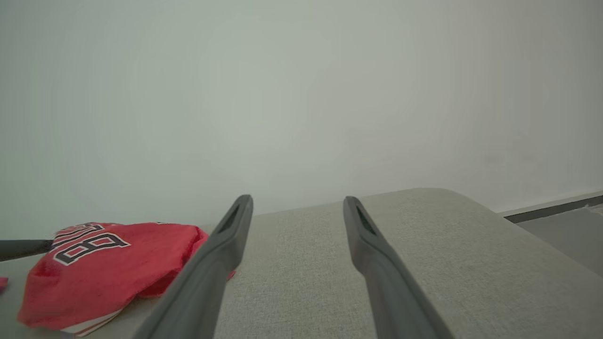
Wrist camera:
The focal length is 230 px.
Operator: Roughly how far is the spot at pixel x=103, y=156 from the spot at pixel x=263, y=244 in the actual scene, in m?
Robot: Roughly 0.496 m in a straight line.
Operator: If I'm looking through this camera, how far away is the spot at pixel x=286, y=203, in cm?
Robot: It's 60.7 cm away.
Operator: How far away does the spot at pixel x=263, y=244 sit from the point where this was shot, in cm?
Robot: It's roughly 33.3 cm from the lens.
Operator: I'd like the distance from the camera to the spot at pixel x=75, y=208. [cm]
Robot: The camera is 58.4 cm from the spot at pixel x=75, y=208.
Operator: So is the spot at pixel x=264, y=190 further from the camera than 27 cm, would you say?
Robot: Yes.
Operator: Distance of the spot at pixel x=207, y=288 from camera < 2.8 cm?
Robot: No.
